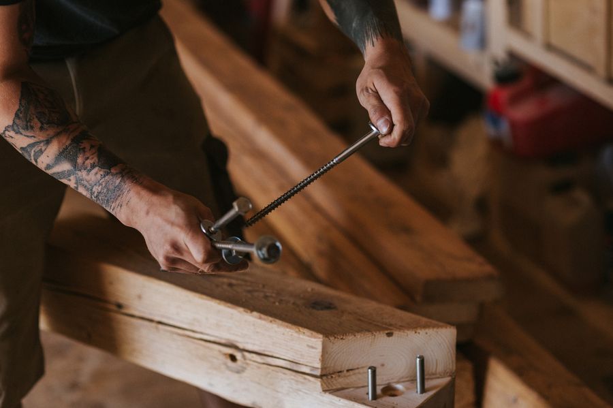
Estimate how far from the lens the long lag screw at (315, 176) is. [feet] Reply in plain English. Looking through the camera, the long lag screw at (315, 176) is about 4.0ft away.
